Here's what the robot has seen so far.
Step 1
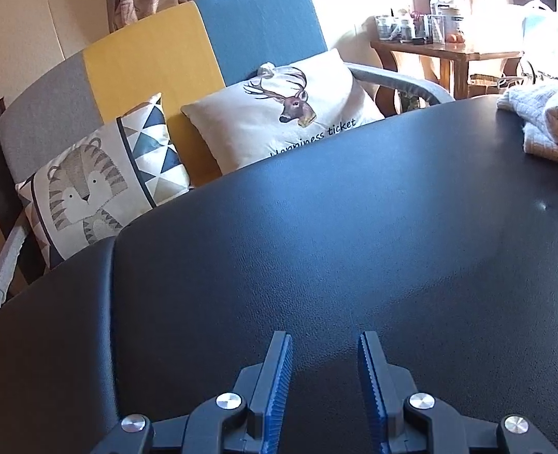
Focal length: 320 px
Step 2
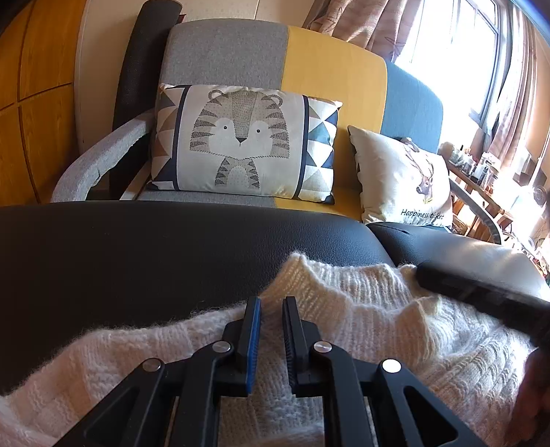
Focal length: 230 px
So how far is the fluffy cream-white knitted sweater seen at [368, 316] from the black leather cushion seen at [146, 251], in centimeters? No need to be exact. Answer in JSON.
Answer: {"result_cm": 16}
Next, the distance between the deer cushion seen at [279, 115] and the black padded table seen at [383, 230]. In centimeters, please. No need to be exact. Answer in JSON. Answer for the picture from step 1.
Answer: {"result_cm": 56}
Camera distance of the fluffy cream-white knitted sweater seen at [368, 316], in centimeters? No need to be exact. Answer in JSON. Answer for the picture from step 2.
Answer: {"result_cm": 12}
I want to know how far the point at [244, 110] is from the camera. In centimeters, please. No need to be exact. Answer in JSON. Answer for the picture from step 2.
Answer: {"result_cm": 52}
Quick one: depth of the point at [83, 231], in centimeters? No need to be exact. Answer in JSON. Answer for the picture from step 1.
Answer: {"result_cm": 75}
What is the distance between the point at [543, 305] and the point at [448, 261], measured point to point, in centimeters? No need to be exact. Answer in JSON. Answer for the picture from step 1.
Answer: {"result_cm": 10}
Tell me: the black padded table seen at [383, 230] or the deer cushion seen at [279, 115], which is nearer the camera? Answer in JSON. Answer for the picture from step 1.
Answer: {"result": "black padded table"}
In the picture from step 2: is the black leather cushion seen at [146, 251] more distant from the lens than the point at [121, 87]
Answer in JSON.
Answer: {"result": false}
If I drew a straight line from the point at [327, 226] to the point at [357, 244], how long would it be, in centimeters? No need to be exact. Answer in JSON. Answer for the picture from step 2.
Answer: {"result_cm": 4}
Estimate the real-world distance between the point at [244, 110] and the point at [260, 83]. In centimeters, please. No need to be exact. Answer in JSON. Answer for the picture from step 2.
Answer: {"result_cm": 16}
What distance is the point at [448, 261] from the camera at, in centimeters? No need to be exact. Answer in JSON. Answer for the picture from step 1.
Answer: {"result_cm": 27}
